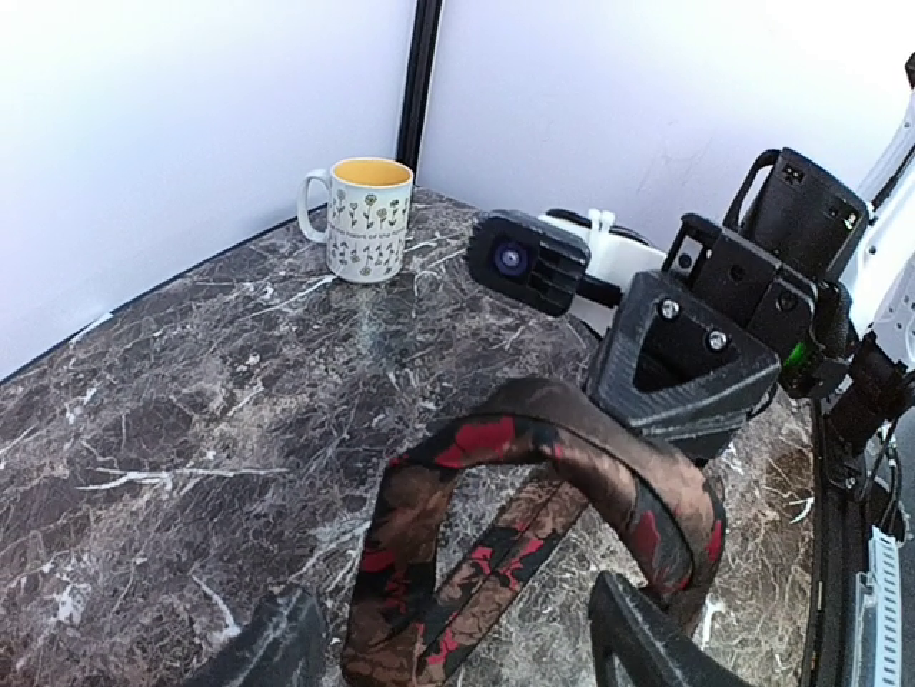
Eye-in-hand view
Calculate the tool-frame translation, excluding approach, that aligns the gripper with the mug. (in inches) left by 3.1 inches and up by 1.6 inches
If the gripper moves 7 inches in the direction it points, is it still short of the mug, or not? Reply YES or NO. YES
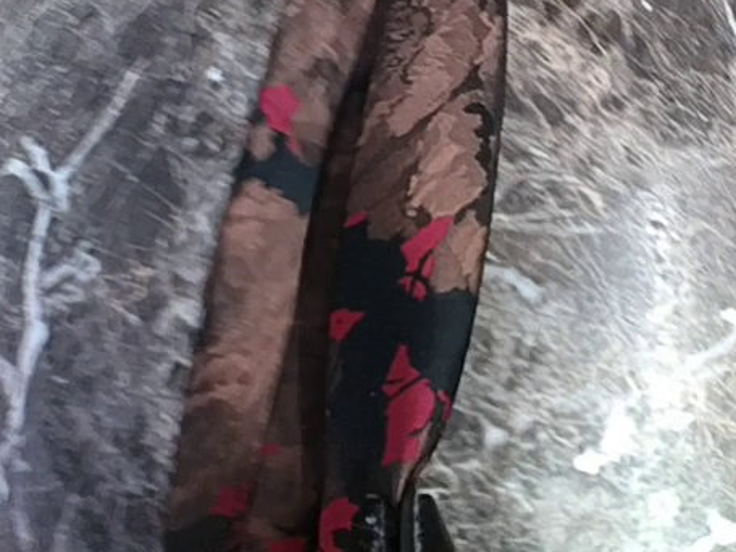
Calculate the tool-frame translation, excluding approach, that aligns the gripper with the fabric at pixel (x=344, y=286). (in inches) left by 0.5 inches and up by 0.9 inches
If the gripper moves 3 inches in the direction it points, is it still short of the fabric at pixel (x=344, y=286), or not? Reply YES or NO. NO
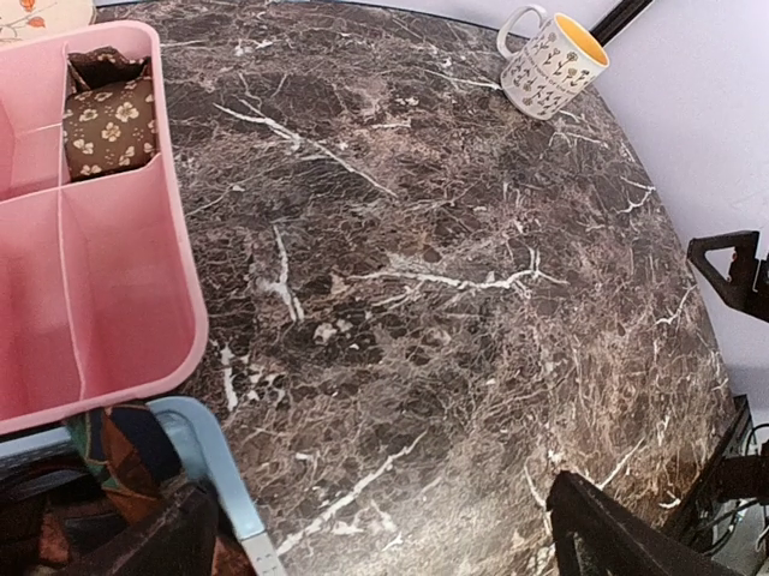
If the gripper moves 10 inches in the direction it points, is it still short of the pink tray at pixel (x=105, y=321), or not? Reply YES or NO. NO
